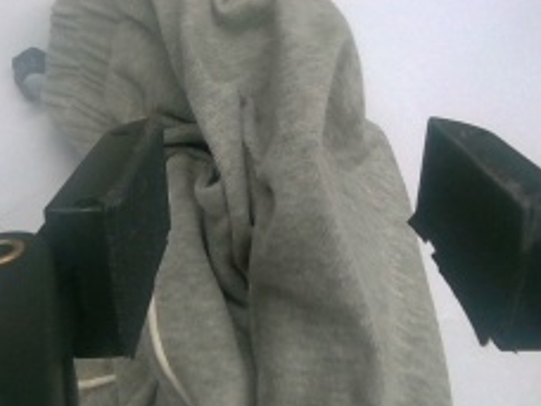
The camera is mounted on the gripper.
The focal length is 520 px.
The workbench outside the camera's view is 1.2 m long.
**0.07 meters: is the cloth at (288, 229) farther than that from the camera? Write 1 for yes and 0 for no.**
1

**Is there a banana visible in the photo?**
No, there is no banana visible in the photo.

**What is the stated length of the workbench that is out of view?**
The stated length of the workbench is 1.2 m.

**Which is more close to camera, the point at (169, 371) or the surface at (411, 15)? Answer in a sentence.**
The point at (169, 371) is the nearer one.

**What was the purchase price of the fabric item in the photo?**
The purchase price of the fabric item cannot be determined from the photo.

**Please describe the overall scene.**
A crumpled grey fabric item, which appears to be a garment, lies on a plain, pale surface. A white cord is partly visible near the lower left, and the dark jaws of a gripper appear on the left and right sides of the view.

